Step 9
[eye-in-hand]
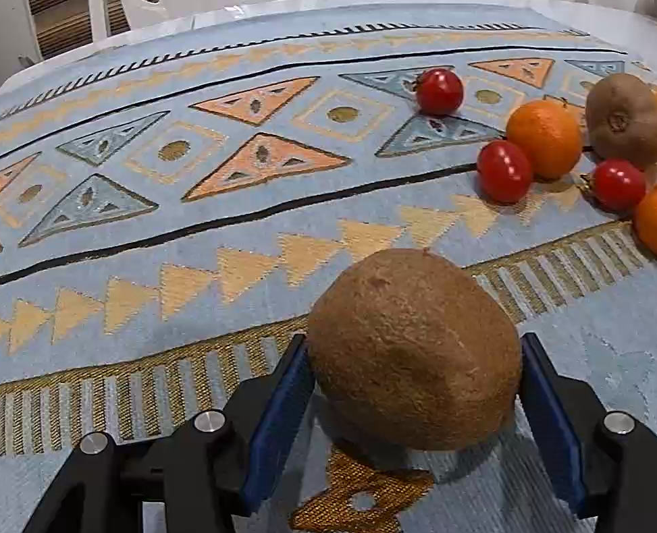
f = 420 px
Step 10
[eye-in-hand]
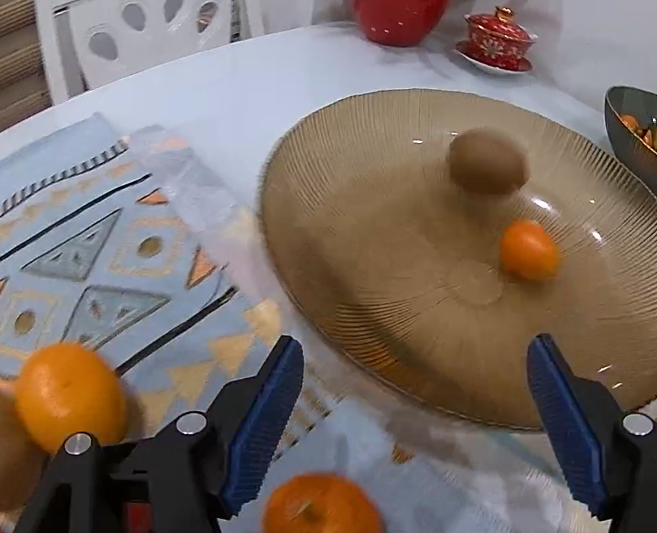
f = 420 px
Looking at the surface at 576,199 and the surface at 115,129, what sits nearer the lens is the surface at 576,199.
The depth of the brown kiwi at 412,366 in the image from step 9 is 9.0 cm.
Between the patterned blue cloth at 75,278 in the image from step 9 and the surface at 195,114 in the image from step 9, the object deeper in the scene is the surface at 195,114 in the image from step 9.
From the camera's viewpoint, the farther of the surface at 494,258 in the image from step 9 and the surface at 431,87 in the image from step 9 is the surface at 431,87 in the image from step 9.
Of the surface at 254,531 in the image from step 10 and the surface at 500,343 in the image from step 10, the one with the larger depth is the surface at 500,343 in the image from step 10.
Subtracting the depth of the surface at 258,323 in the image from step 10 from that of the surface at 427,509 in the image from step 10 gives -6.3 cm.
